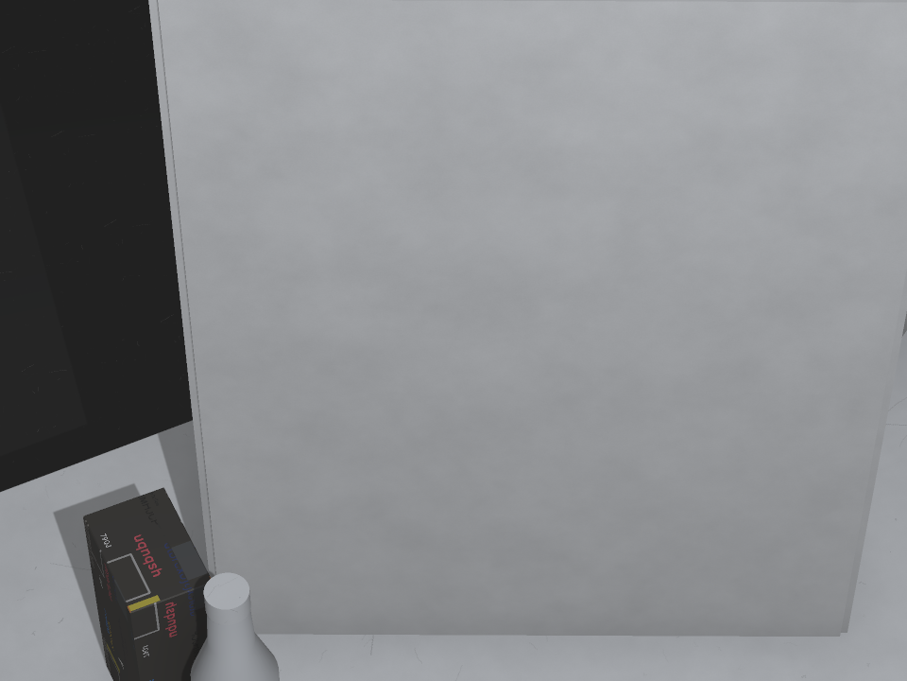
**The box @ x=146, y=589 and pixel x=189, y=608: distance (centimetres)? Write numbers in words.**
Three centimetres.

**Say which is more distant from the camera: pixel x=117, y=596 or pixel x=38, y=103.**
Pixel x=38, y=103.

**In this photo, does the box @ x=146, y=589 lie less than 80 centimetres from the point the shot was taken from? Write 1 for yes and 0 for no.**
0

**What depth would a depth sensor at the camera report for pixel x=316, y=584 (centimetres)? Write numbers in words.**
Two hundred centimetres.

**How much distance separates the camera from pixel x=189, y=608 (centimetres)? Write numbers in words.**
One hundred eighty-six centimetres.

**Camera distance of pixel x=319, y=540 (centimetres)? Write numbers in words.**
One hundred ninety-six centimetres.

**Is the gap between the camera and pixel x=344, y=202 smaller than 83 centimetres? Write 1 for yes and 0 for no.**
0

